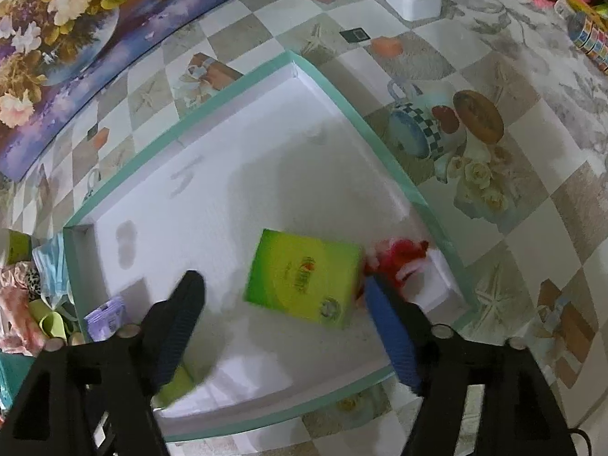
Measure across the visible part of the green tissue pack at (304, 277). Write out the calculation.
Actual size ≈ 4.8 cm
Edge pixels: (296, 317), (314, 237)
Apparent size = √((314 - 296)² + (317 - 237)²) = 82 px
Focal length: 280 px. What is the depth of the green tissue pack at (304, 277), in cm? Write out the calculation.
Depth = focal length · actual size / apparent size = 280 · 4.8 / 82 = 16.4 cm
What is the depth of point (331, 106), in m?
0.208
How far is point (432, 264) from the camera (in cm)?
15.8
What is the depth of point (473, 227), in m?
0.161
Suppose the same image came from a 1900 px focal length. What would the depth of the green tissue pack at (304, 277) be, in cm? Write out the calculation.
Depth = focal length · actual size / apparent size = 1900 · 4.8 / 82 = 111.2 cm
